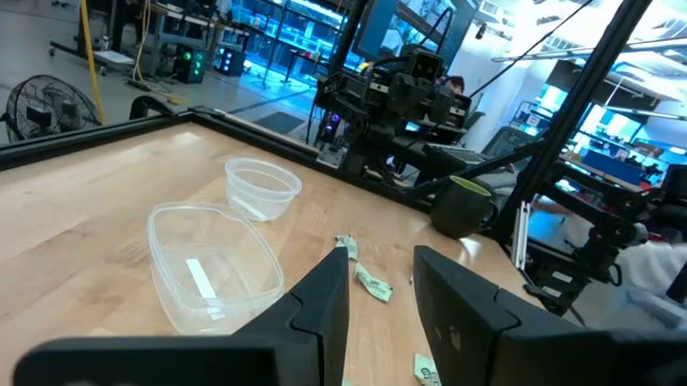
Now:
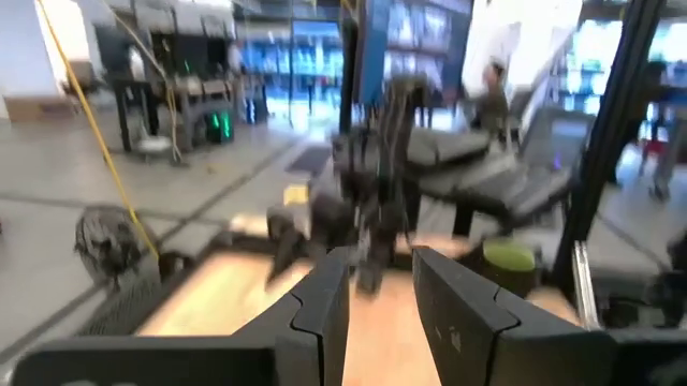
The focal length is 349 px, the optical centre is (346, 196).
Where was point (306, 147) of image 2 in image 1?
[275, 110]
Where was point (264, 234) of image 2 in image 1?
[243, 123]
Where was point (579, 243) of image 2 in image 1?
[525, 202]
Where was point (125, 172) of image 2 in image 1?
[72, 74]
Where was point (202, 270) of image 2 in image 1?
[176, 128]
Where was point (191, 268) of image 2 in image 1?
[166, 122]
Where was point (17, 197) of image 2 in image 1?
out of view
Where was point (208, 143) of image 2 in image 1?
[173, 76]
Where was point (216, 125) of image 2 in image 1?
[187, 58]
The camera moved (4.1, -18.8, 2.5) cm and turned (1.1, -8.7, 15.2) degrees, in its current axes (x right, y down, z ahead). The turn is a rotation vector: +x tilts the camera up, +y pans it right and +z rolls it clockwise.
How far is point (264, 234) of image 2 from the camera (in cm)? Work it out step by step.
Same point in image 1: (243, 123)
Lens distortion: small
With the camera's turn undone = (243, 123) rotated by (-1.1, 8.7, -15.2) degrees = (284, 154)
Parallax in y = 154 - 234 = -80 px
Pixels from centre = 154 - 196 = -42 px
Depth = (focal length * move down - pixels from centre * move ahead) / parallax = (349 * (-18.8) - (-42) * 2.5) / (-80) = (-6561.2 - (-105)) / (-80) = -6456.2 / (-80) = 80.7 cm
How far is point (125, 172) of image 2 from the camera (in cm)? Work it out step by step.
Same point in image 1: (72, 74)
Lens distortion: small
With the camera's turn undone = (72, 74) rotated by (-1.1, 8.7, -15.2) degrees = (131, 155)
Parallax in y = 155 - 172 = -17 px
Pixels from centre = 155 - 196 = -41 px
Depth = (focal length * move down - pixels from centre * move ahead) / parallax = (349 * (-18.8) - (-41) * 2.5) / (-17) = (-6561.2 - (-102.5)) / (-17) = -6458.7 / (-17) = 379.9 cm
